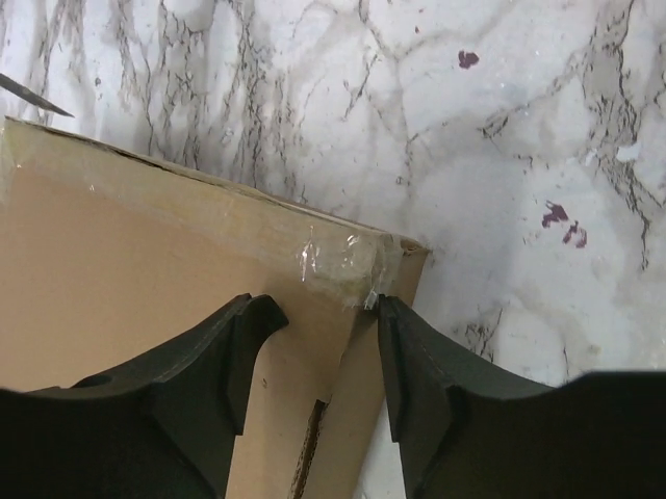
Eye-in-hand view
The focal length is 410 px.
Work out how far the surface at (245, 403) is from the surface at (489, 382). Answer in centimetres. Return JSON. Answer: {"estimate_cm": 8.1}
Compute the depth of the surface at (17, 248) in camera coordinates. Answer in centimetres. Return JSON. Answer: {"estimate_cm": 20.6}
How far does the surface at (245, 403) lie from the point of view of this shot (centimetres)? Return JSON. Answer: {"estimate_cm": 12.6}
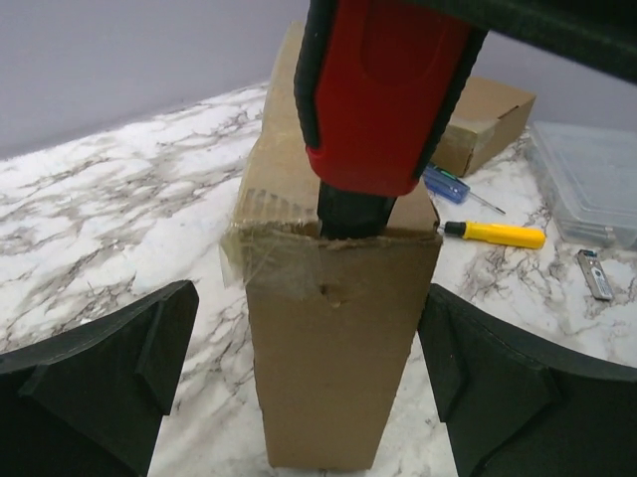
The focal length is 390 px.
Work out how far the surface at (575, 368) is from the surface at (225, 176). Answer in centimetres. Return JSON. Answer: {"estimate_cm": 44.2}
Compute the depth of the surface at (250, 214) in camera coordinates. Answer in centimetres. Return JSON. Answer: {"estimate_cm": 11.7}
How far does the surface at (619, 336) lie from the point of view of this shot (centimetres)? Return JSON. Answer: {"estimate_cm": 32.2}
